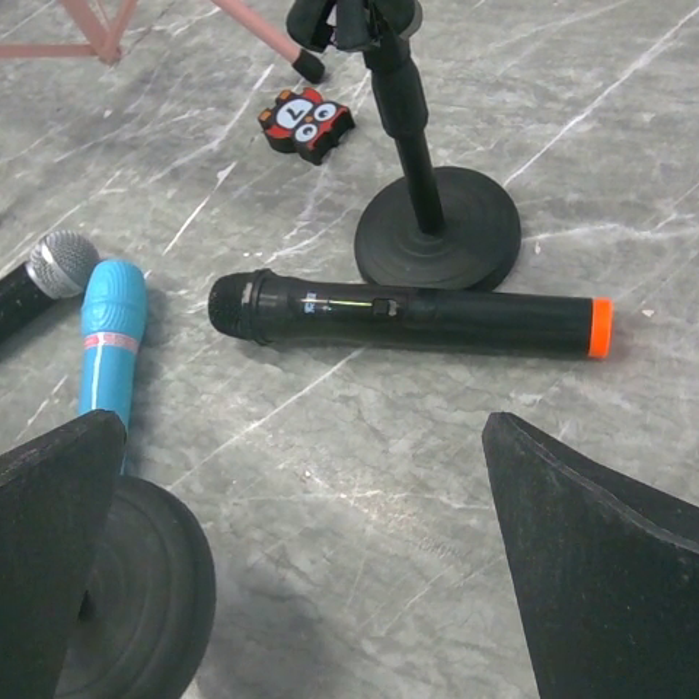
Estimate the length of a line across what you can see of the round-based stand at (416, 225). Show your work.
True size ≈ 10.7 cm
Edge pixels: (359, 223), (521, 231)
Size in pixels = √((521 − 359)² + (231 − 223)²) = 162 px
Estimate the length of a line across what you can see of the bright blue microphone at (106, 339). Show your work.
True size ≈ 3.7 cm
Edge pixels: (84, 336), (139, 345)
Size in pixels = √((139 − 84)² + (345 − 336)²) = 56 px
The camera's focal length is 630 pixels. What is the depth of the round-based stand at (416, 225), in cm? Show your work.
Depth = focal length × true size ÷ size in pixels = 630 × 10.7 ÷ 162 = 41.6 cm
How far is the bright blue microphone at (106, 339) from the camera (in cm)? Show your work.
Depth = focal length × true size ÷ size in pixels = 630 × 3.7 ÷ 56 = 41.6 cm
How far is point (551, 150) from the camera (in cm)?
43.2
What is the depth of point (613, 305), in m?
0.370
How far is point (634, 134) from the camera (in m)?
0.418
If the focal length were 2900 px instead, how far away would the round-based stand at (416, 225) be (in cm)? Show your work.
Depth = focal length × true size ÷ size in pixels = 2900 × 10.7 ÷ 162 = 191.5 cm
